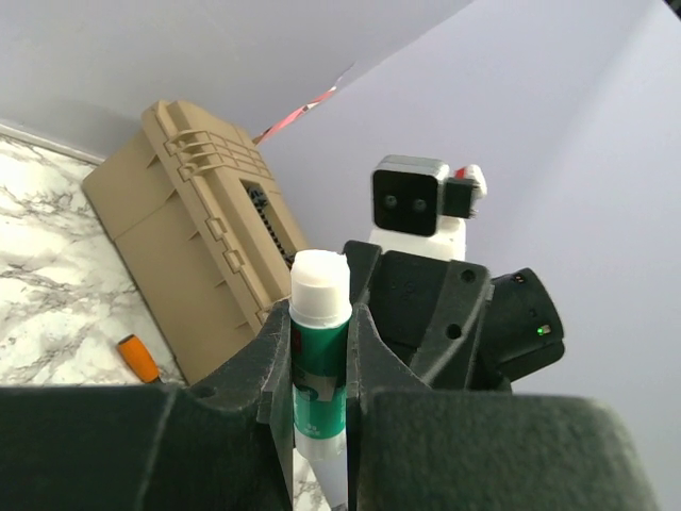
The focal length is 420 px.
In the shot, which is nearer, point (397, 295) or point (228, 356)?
point (397, 295)

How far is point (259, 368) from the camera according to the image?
0.087m

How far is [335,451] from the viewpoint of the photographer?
145mm

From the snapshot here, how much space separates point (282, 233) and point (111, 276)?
0.257m

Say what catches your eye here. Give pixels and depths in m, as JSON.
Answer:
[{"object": "tan hard case", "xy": [193, 267], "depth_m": 0.583}]

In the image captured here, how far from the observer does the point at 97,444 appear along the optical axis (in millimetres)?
30

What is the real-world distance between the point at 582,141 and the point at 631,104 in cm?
9.4

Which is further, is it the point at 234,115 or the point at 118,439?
the point at 234,115

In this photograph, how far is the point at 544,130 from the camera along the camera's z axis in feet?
2.448

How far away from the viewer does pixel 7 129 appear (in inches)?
21.93

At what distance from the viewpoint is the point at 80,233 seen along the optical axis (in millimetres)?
580

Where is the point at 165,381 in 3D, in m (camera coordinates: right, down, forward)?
(-0.252, 0.171, 0.585)

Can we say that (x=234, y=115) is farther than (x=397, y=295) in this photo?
Yes

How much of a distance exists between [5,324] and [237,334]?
0.254 m

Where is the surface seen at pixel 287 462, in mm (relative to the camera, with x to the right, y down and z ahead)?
(-12, 43, 89)

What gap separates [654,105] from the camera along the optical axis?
0.695 meters

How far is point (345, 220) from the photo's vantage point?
2.781 feet

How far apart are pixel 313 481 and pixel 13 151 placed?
2.377ft
